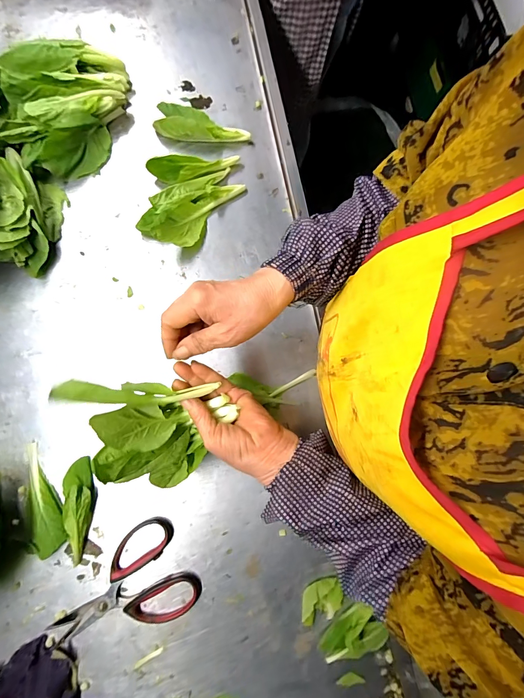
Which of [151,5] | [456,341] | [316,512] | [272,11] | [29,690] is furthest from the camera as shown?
[272,11]

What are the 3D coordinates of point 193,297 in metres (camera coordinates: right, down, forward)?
(-0.063, -0.048, 0.308)

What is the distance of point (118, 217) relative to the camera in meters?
0.526

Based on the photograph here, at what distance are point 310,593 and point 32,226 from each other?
61.9cm

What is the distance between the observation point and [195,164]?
526mm

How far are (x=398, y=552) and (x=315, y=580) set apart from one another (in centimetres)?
18.7

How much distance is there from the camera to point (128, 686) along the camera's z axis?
403mm

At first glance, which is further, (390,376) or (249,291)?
(249,291)

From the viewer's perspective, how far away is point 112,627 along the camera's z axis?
41.4 centimetres

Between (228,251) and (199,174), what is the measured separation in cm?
12.8

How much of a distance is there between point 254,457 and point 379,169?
1.059ft

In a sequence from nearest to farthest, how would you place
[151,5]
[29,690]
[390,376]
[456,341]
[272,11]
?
1. [456,341]
2. [390,376]
3. [29,690]
4. [151,5]
5. [272,11]

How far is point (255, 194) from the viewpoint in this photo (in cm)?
54.2

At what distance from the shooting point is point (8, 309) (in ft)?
1.623

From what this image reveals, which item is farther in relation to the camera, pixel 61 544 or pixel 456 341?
pixel 61 544

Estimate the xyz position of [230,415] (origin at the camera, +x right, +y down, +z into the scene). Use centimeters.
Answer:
(-3.5, 7.3, 36.8)

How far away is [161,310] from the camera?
50.4 cm

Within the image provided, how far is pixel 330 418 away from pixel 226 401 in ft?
0.372

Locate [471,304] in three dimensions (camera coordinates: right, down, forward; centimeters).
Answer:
(11.5, -2.4, 18.2)

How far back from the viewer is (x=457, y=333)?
0.613 ft

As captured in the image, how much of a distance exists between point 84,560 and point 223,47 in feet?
2.776

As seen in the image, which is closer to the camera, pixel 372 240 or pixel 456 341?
pixel 456 341

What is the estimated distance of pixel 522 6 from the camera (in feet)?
3.956
